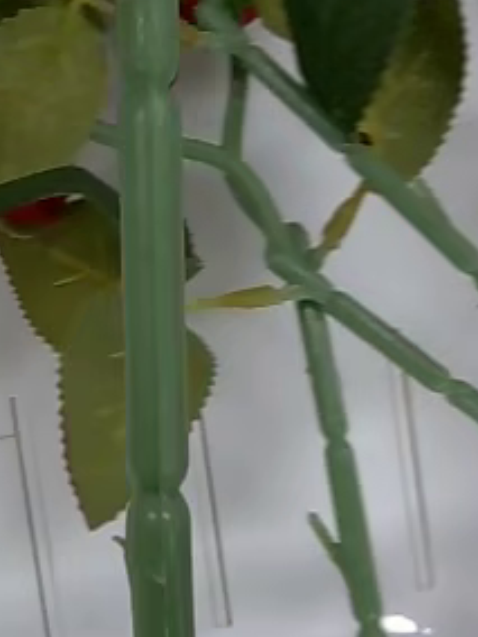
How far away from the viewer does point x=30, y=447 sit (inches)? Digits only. 9.5
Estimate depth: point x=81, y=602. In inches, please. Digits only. 9.8
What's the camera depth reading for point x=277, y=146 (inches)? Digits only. 10.1
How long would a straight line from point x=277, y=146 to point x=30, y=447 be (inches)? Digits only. 4.3
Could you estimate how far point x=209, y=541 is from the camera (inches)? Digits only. 10.0
